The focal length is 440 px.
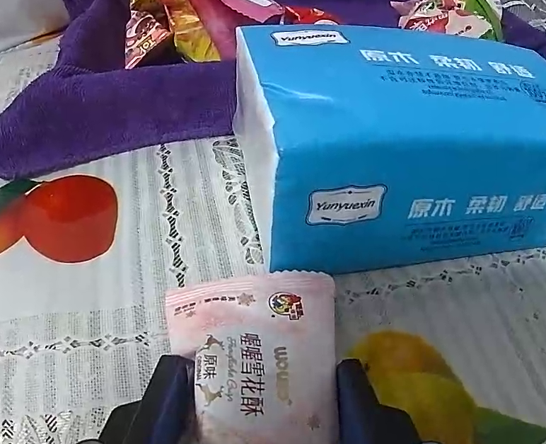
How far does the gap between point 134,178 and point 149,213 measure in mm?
25

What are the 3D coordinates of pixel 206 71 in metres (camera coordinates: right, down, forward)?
(-0.029, -0.067, 0.184)

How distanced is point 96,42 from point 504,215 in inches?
8.91

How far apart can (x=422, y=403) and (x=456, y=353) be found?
23mm

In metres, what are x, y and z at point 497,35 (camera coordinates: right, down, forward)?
(0.142, -0.120, 0.232)

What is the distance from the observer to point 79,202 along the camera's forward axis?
0.556 ft

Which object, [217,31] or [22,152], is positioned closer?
[22,152]

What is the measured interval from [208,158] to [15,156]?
8.9 cm

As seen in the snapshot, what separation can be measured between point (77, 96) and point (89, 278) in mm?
82

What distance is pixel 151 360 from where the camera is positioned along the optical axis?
0.12 meters

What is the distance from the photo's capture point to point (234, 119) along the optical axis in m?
0.20

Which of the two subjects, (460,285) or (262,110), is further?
(460,285)

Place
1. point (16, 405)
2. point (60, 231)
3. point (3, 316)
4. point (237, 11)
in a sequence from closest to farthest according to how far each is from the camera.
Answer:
point (16, 405) → point (3, 316) → point (60, 231) → point (237, 11)

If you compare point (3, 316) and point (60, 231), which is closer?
point (3, 316)

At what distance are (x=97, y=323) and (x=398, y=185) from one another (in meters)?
0.10

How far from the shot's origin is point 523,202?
0.14 metres

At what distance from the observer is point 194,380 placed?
0.11 meters

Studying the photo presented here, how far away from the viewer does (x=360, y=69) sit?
133mm

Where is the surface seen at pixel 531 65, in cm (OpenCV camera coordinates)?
(11.3, -7.1, 15.8)

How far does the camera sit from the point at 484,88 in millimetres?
134

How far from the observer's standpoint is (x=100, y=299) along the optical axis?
0.451 feet

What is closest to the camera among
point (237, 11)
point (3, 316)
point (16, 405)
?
point (16, 405)

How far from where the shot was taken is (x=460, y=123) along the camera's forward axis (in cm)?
12.0
